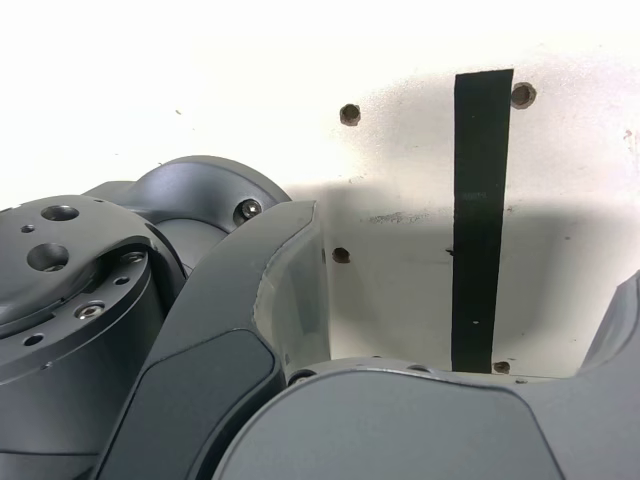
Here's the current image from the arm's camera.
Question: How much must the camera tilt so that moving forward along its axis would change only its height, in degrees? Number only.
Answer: 31

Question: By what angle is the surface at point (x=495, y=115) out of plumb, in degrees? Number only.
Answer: 90

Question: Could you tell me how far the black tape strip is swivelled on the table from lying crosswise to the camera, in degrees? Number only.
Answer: 82

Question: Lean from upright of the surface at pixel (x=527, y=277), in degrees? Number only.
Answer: 90

